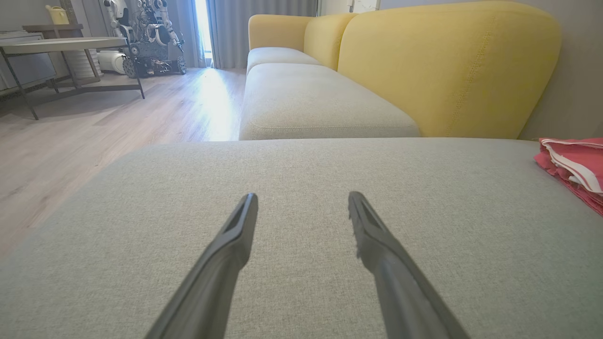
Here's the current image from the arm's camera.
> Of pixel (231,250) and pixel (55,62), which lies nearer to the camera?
Pixel (231,250).
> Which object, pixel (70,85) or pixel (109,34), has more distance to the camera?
Pixel (109,34).
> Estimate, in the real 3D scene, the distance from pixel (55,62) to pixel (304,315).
319 cm.
